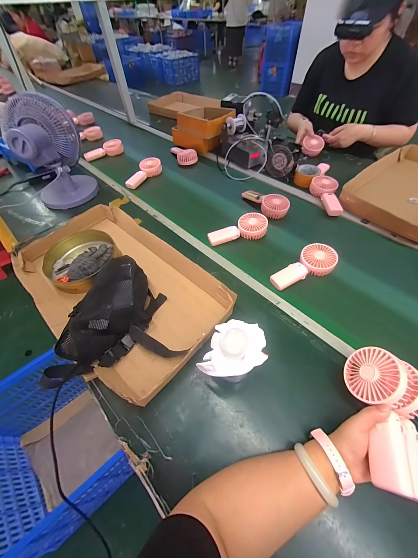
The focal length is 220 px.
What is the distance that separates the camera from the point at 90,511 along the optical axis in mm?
760

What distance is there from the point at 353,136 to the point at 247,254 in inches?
29.08

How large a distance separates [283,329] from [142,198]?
0.677m

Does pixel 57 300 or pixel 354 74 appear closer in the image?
pixel 57 300

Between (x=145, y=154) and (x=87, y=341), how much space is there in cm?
95.0

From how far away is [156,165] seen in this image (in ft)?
3.011

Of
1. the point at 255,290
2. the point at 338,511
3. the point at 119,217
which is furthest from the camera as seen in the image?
the point at 119,217

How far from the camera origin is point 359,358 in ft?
1.261

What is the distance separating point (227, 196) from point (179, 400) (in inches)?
27.40

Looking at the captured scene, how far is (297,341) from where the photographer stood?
47.2cm

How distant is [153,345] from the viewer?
0.471 m

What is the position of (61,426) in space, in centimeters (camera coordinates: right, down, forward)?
(-62.3, 62.2, 93.9)

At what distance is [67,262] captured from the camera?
0.636m

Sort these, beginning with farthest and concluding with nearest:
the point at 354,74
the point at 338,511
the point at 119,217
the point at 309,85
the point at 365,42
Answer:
the point at 309,85 > the point at 354,74 > the point at 365,42 > the point at 119,217 > the point at 338,511

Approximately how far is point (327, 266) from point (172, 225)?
1.561ft

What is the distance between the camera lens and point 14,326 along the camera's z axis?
1165 mm

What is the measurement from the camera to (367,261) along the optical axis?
59.2 centimetres

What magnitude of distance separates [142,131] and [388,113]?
1.101 meters

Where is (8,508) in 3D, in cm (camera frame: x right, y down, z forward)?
(-62.9, 71.7, 69.5)

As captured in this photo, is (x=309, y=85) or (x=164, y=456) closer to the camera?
(x=164, y=456)

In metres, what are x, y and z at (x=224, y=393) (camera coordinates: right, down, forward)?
(0.030, 0.217, 0.423)

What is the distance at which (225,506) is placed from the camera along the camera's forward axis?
11.06 inches

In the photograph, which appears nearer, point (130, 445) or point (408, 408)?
point (408, 408)
